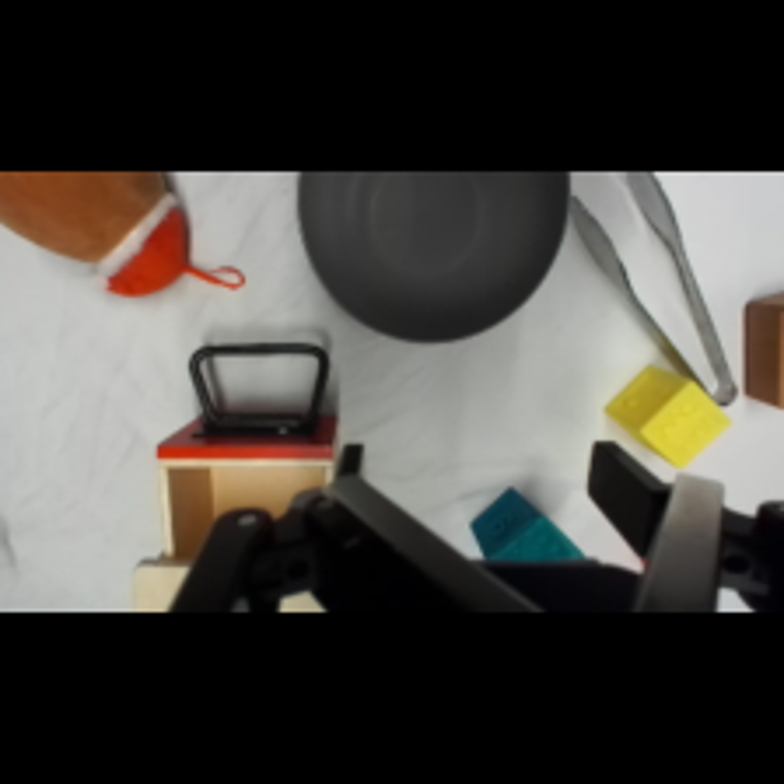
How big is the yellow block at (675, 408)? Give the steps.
Physical size ~ 6.5 cm
Edge pixels: (640, 444), (699, 385)
Apparent size = sqrt((699 - 640)**2 + (444 - 385)**2) = 83 px
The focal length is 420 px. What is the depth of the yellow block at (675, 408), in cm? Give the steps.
Distance = focal length * physical size / apparent size = 420 * 6.5 / 83 = 32.9 cm
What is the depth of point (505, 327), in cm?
36.5
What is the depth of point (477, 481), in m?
0.408
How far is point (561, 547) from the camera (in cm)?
35.2
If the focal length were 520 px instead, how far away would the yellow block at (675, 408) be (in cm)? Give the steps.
Distance = focal length * physical size / apparent size = 520 * 6.5 / 83 = 40.7 cm
